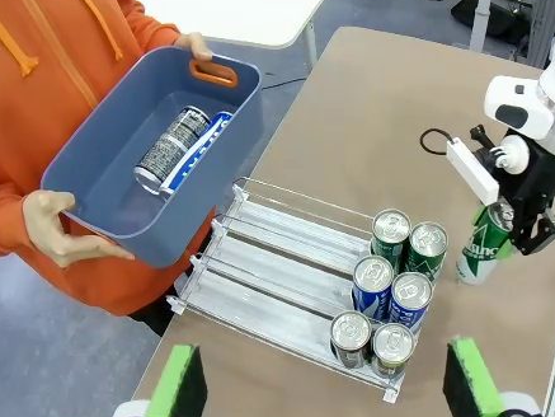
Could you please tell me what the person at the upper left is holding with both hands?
It is a blue-grey storage bin with an orange-lined handle.
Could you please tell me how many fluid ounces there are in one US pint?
There are 16 US fluid ounces in one US pint.
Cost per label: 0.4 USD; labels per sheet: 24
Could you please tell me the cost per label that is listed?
The listed cost per label is 0.4 USD.
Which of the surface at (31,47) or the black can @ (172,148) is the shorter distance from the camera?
surface at (31,47)
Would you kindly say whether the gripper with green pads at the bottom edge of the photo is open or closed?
The gripper is open, with its two jaws well apart.
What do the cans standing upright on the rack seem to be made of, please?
Thin metal, probably aluminium
